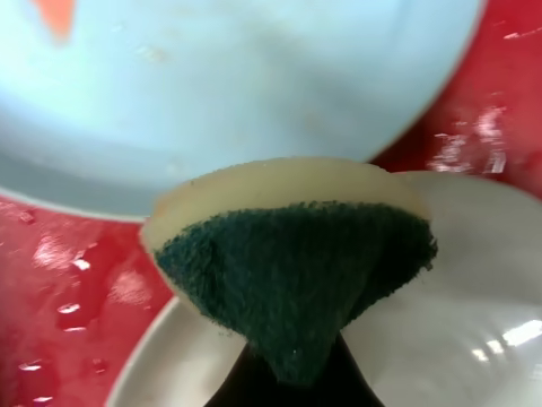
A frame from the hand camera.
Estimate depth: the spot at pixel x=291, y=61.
about 116 mm
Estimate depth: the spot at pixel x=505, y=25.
about 131 mm
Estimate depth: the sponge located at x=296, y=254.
about 67 mm
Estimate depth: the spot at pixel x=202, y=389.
about 114 mm
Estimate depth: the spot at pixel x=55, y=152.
about 105 mm
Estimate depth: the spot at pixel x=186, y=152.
about 111 mm
